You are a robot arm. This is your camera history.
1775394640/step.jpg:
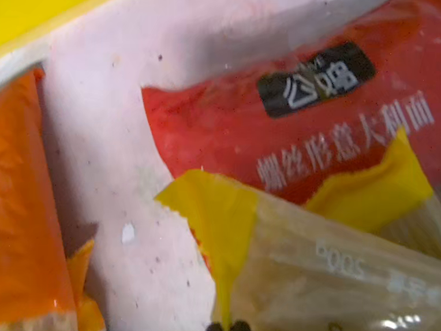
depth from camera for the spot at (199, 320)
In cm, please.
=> About 24.2 cm.
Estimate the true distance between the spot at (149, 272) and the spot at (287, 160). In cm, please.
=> It comes to 12.9 cm.
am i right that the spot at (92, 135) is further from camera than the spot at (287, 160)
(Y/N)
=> Y
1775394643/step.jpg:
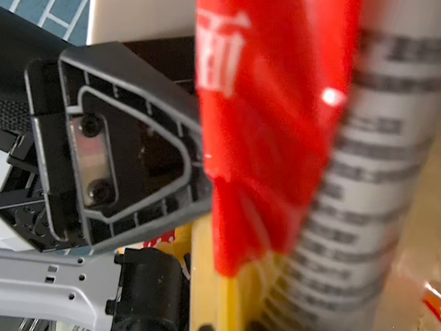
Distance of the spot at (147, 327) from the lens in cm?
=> I'd say 39.6 cm.
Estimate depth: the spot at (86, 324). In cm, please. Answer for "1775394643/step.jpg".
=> 39.2 cm, roughly.
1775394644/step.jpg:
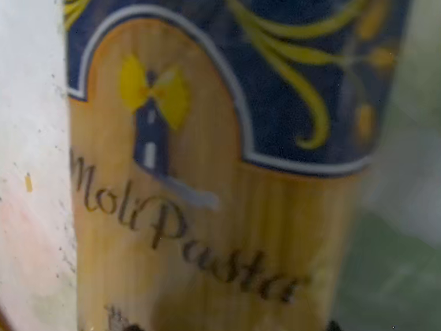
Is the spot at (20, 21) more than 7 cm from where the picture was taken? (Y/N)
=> Y
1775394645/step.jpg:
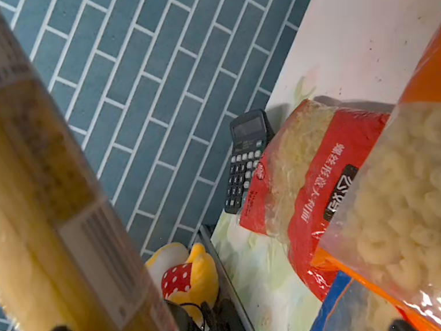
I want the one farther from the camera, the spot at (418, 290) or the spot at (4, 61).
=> The spot at (418, 290), it's more distant.
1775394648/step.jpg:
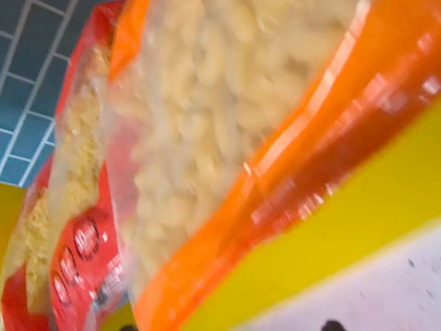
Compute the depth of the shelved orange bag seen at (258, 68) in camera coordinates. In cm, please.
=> It's 12.1 cm away.
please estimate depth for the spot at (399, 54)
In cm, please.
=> Maybe 8.9 cm.
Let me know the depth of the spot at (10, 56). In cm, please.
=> The depth is 47.9 cm.
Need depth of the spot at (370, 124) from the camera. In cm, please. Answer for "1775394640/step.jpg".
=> Looks like 15.9 cm.
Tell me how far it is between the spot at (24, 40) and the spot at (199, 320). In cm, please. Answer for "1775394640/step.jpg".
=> About 21.5 cm apart.
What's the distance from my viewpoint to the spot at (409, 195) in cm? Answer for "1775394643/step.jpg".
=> I'd say 7.5 cm.
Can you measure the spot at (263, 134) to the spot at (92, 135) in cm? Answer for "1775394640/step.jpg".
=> Around 13.9 cm, point to point.
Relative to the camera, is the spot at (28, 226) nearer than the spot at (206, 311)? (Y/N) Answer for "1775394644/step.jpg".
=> N
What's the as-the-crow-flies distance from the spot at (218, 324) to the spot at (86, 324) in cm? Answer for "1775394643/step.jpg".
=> Best guess: 35.8 cm.
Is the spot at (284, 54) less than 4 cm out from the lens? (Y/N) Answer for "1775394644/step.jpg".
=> N
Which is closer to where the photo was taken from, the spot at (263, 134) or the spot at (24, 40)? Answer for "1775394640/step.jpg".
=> The spot at (263, 134) is closer to the camera.
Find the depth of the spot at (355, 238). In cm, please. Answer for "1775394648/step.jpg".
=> It's about 28.7 cm away.
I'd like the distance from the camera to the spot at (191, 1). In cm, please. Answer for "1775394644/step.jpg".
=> Approximately 6.6 cm.
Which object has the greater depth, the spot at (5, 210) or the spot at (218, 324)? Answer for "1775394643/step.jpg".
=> the spot at (5, 210)
